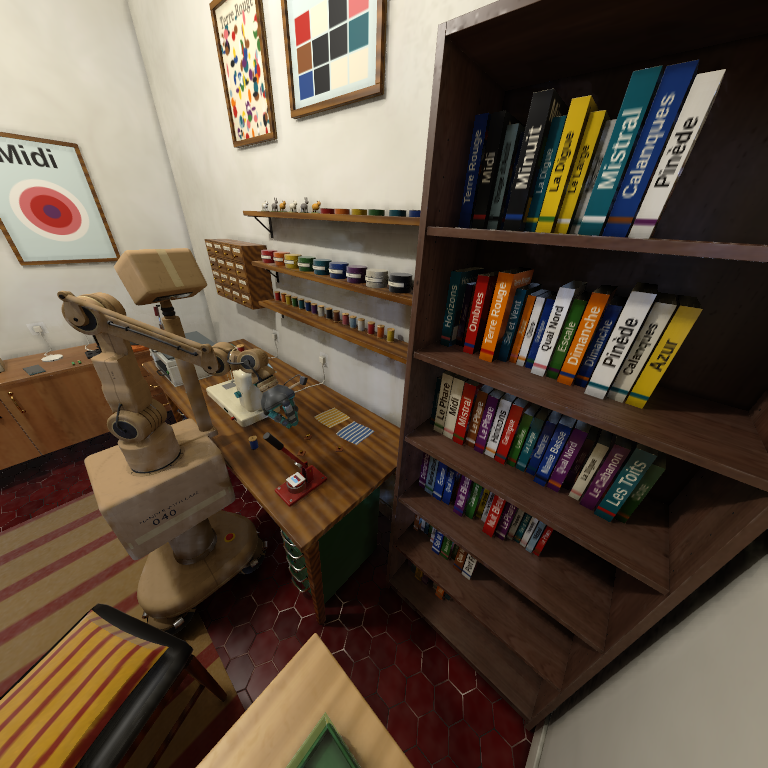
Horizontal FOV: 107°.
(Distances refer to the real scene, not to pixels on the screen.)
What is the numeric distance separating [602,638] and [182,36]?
10.196 ft

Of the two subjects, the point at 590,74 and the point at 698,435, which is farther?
the point at 590,74

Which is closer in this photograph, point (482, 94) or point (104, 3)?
point (482, 94)

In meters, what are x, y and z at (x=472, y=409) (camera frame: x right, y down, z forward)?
(0.272, 0.078, 0.869)

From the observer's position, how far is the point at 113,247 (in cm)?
205.5

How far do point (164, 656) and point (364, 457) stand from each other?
0.853 m

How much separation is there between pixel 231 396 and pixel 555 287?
1485mm

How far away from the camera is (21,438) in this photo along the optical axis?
1773 mm

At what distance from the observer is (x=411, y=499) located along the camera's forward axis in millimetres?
1106

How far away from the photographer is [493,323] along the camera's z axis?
71.9cm

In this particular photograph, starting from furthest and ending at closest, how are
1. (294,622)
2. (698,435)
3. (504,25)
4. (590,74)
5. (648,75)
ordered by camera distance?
(294,622)
(590,74)
(698,435)
(504,25)
(648,75)

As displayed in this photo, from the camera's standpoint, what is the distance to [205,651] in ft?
4.003

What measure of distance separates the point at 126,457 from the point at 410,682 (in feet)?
4.611

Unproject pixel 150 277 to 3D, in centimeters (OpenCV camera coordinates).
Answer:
(-66.8, -30.5, 80.9)

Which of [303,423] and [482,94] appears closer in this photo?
[482,94]

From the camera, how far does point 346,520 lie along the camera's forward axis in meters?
1.251

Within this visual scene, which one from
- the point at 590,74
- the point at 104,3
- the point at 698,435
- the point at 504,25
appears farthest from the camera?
the point at 104,3

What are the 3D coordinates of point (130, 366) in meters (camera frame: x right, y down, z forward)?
(-0.779, -0.054, 0.869)

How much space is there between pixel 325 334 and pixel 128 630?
1.357 m

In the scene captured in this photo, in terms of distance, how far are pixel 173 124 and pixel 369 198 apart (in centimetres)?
188.2

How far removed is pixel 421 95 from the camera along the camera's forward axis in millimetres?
844

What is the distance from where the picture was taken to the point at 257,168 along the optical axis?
4.830ft

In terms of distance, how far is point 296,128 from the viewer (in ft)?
3.957
